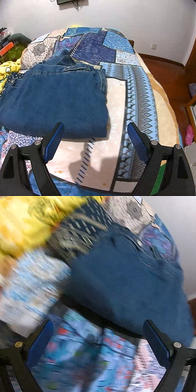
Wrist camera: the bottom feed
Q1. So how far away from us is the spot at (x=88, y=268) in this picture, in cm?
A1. About 16.6 cm from the camera.

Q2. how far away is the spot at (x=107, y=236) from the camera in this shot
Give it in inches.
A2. Estimated at 8.6 in.

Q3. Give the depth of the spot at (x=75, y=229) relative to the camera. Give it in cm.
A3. 17.6 cm from the camera.

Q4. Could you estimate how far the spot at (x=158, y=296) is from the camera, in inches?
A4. The camera is 9.3 in from the spot at (x=158, y=296).

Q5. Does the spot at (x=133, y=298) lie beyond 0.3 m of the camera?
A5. no

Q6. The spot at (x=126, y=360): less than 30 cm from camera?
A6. yes

